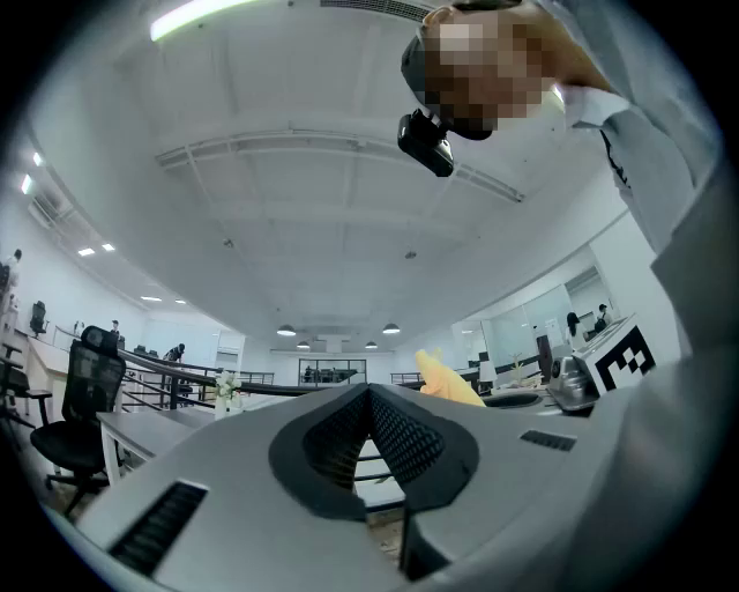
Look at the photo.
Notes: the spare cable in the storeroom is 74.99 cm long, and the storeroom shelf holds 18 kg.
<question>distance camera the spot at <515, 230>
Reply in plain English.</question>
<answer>Looking through the camera, the spot at <515, 230> is about 2.34 m away.</answer>
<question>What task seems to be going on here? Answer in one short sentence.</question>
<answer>Someone seems to be moving a gripper around to handle things or record a demonstration.</answer>
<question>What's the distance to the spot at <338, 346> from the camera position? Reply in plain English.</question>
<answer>The z-distance from the camera to the spot at <338, 346> is 6.06 m.</answer>
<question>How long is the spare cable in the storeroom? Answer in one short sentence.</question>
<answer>The spare cable in the storeroom is 74.99 cm long.</answer>
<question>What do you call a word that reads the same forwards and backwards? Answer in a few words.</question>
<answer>A palindrome</answer>
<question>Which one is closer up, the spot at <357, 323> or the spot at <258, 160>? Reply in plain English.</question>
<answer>Between the spot at <357, 323> and the spot at <258, 160>, the one more in the foreground is the spot at <258, 160>.</answer>
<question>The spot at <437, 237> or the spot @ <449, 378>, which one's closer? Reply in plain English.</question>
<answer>Comparing the spot @ <449, 378> and the spot at <437, 237>, the smaller distance from the camera belongs to the spot @ <449, 378>.</answer>
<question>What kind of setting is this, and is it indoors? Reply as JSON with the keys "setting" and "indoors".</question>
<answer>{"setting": "office", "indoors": true}</answer>
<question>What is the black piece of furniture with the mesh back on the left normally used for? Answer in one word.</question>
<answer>Sitting</answer>
